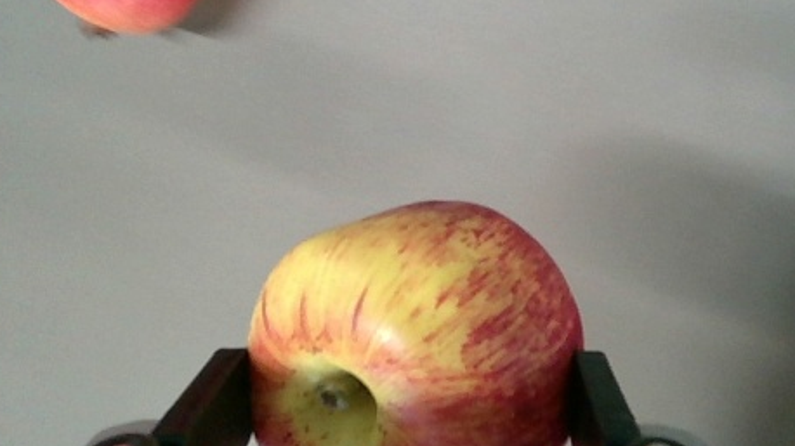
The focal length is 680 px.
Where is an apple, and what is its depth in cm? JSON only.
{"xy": [417, 327], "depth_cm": 12.3}
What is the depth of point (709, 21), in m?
0.291
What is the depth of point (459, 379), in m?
0.122
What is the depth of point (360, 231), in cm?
14.3
